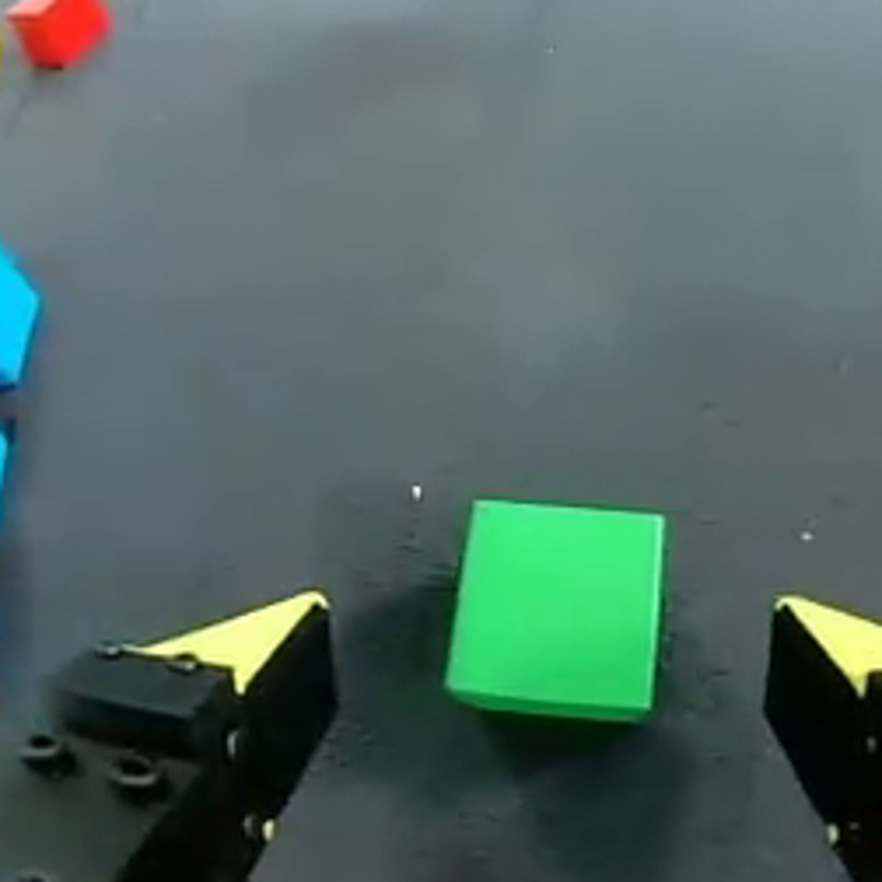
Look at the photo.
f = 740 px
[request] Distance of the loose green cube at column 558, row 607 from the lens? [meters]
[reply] 0.102m
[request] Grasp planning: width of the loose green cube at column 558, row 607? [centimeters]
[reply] 3.0cm
